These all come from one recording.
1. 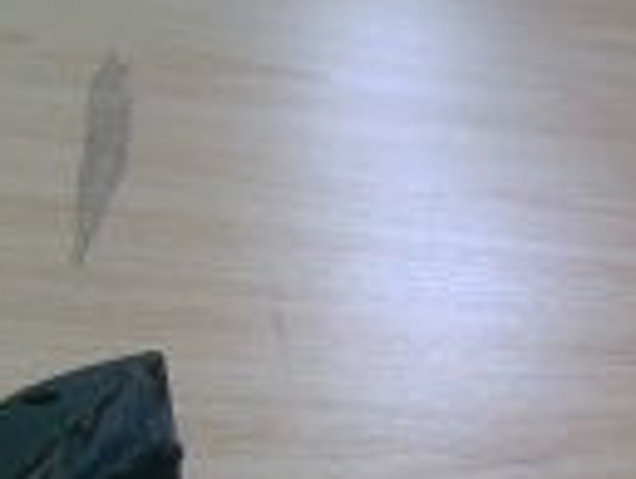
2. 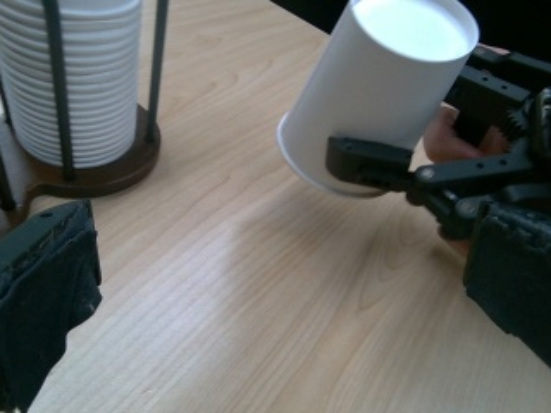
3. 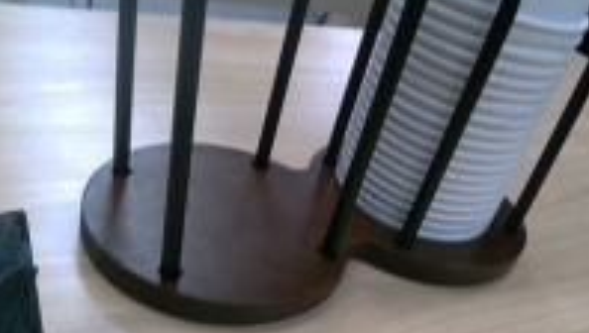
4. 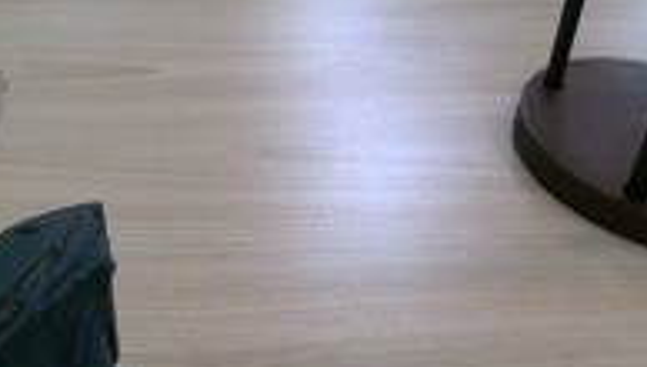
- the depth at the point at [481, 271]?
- Approx. 0.200 meters.
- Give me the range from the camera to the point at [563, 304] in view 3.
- Approx. 0.280 meters.
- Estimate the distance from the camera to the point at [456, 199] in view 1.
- Approx. 0.259 meters.
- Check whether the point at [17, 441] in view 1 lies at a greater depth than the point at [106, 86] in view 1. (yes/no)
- No.
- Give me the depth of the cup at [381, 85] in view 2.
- Approx. 0.173 meters.
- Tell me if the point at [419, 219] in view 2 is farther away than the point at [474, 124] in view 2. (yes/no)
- Yes.
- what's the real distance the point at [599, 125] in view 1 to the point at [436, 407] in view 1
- Approx. 0.147 meters.
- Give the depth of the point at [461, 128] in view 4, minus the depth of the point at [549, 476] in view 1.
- 0.080 meters.
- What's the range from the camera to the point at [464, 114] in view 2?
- Approx. 0.231 meters.
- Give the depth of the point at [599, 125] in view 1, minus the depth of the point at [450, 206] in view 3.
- 0.042 meters.
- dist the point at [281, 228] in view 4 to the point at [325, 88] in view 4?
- Approx. 0.083 meters.
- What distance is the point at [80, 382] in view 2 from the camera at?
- Approx. 0.162 meters.
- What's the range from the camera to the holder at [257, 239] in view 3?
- Approx. 0.248 meters.
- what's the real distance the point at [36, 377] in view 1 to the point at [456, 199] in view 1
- Approx. 0.110 meters.
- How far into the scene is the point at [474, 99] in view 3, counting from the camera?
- Approx. 0.235 meters.
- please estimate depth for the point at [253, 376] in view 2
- Approx. 0.189 meters.
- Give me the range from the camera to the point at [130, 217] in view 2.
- Approx. 0.228 meters.
